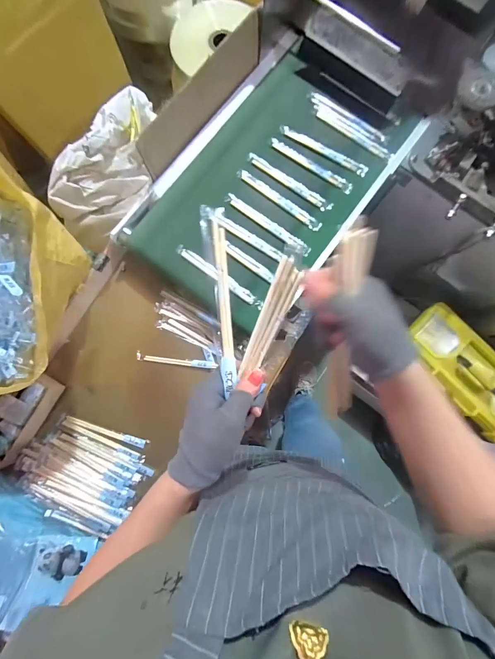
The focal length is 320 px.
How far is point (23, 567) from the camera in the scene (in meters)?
0.660

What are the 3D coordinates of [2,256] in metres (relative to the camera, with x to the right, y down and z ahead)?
(-0.468, -0.140, 0.614)

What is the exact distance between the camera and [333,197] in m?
0.744

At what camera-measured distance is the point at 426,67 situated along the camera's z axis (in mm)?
731

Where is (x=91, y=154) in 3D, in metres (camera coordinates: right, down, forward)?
(-0.452, -0.506, 0.930)

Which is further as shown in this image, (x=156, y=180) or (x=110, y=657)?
(x=156, y=180)

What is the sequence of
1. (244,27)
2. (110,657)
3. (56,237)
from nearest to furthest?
(110,657)
(56,237)
(244,27)

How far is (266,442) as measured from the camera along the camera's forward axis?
1256 mm

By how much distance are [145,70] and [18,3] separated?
27.47 inches

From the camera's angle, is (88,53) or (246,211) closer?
(246,211)

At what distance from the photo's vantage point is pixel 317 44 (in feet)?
2.414

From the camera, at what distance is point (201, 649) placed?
0.597 feet

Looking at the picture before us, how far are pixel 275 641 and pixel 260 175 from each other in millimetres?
778

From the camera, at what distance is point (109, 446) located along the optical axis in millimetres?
757

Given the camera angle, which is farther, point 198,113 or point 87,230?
point 87,230

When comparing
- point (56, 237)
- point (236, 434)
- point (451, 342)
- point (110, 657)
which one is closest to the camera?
point (110, 657)

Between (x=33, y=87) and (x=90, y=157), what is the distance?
229mm

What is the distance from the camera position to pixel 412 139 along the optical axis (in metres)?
0.760

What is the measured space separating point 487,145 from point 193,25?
1099 mm

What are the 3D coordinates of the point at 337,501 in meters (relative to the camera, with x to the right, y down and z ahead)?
(0.080, 0.154, 0.286)

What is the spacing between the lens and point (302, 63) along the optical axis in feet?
2.533

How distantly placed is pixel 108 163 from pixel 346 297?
38.03 inches

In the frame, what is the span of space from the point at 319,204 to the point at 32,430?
0.839 m
